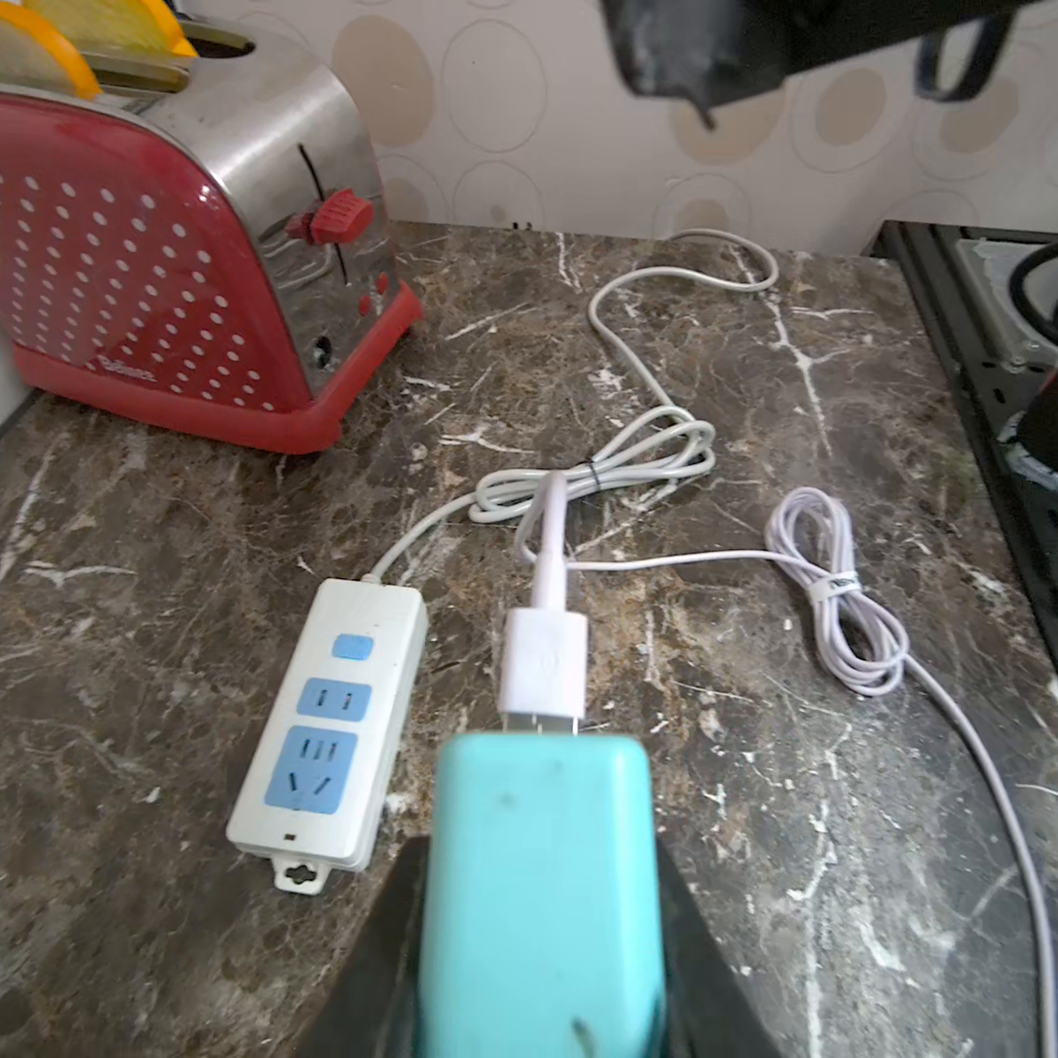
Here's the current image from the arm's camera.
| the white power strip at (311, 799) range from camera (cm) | 26.3 |
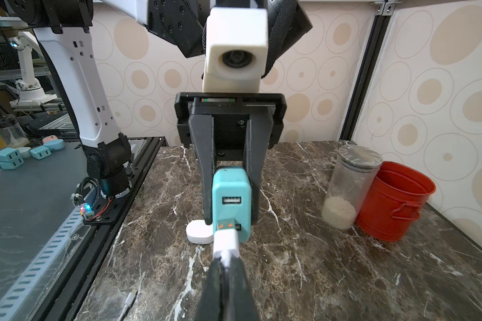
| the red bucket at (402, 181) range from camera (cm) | 39.4 |
